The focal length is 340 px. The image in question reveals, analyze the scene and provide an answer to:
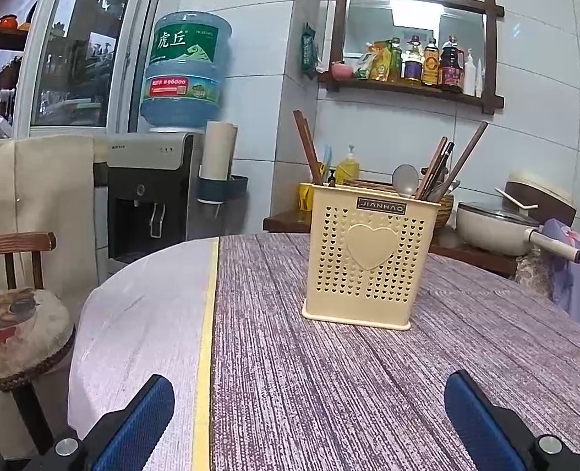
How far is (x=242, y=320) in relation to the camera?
0.368 m

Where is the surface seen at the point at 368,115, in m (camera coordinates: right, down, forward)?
(0.325, -0.518, 1.346)

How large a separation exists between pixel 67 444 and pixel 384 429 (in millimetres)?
218

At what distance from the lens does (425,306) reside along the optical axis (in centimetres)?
44.9

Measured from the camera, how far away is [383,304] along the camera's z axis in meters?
0.375

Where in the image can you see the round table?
(501, 350)

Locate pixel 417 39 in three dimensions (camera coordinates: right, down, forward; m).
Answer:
(0.500, -0.827, 1.151)

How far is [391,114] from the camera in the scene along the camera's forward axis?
1.314 m

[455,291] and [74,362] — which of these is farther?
[455,291]

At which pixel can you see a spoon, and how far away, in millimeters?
(405, 180), 399 millimeters

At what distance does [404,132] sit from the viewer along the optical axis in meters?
1.309

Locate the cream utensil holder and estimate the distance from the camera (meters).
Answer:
(368, 262), 0.365 meters

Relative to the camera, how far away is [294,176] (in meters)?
1.283

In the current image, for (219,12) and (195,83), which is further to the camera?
(219,12)

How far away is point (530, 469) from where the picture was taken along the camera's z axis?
0.049 m

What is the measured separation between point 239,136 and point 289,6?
19.91 inches

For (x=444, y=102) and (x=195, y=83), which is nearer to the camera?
(x=195, y=83)

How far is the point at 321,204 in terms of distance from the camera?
14.10 inches

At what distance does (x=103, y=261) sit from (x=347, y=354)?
3.288 ft

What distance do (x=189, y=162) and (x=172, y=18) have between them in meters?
0.487
